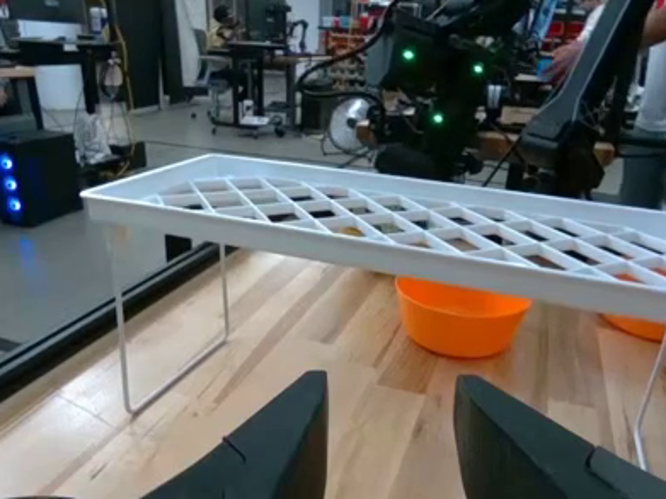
If the white rack at [660, 266] were pushed sideways toward the image's nearest edge, would it go right or left? Answer: Right.
Which way should the camera pan to bring the white rack at [660, 266] to the centre of the view, left or right? Answer: Right.
